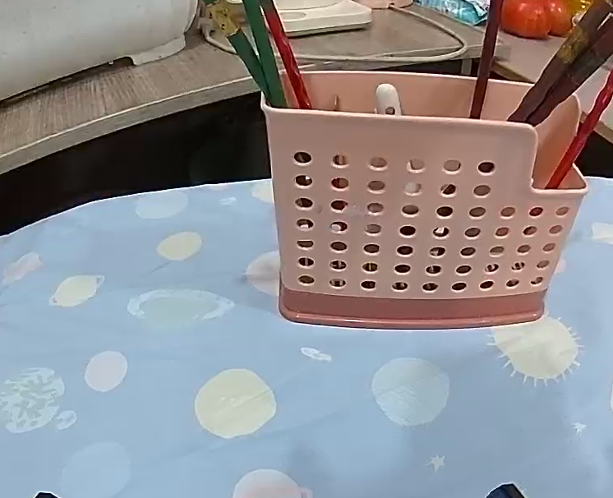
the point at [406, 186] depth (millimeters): 263
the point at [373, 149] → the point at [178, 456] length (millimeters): 190
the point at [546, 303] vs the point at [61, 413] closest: point at [61, 413]
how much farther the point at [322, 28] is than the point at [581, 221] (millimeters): 189
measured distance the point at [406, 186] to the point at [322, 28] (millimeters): 426
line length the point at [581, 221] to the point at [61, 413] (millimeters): 446
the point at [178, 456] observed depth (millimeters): 251
